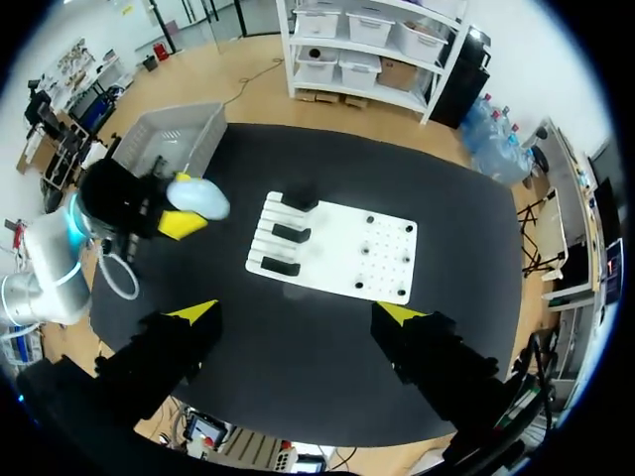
From this vantage point, how far off is the point at (468, 202)? Use millimeters. Answer: about 381 millimetres
I'd like to know the distance between the point at (445, 245) and the point at (202, 100). Use millimeters. Answer: about 2261 millimetres
Is the point at (445, 245) more distant from the camera than 600 millimetres? Answer yes or no. Answer: no
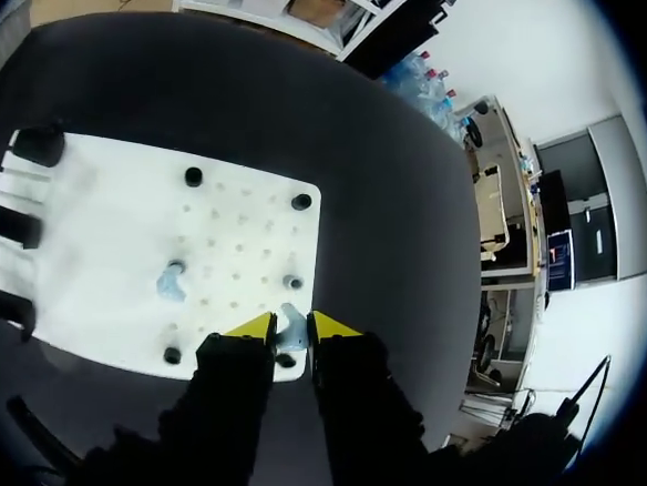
From this vantage point, how far off is the point at (448, 84)? Use millimeters. Answer: about 1576 millimetres
I'd like to know the distance between the point at (258, 279) and the point at (167, 213). Use millimeters. Answer: about 76 millimetres
Is the point at (167, 213) more distant from the camera than 78 millimetres? Answer yes or no. Answer: yes
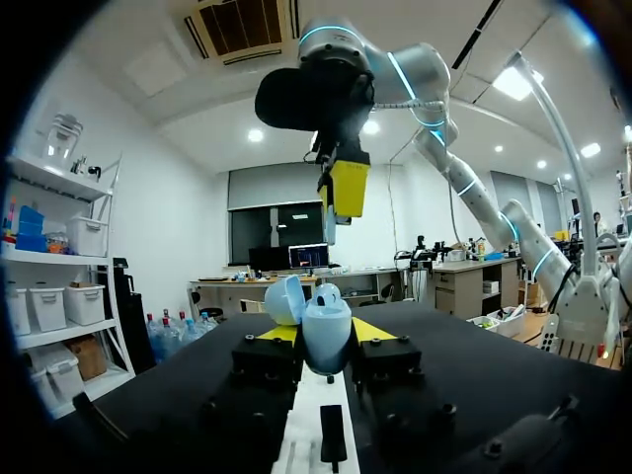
From this vantage point, how far off is the point at (446, 273)? Use millimeters. Answer: about 1709 millimetres
I'd like to know the distance between the point at (259, 82) and the point at (271, 175). Use millimeters. Answer: about 1832 millimetres
Is the point at (320, 388) more distant from the camera than 370 millimetres? Answer yes or no. Answer: no
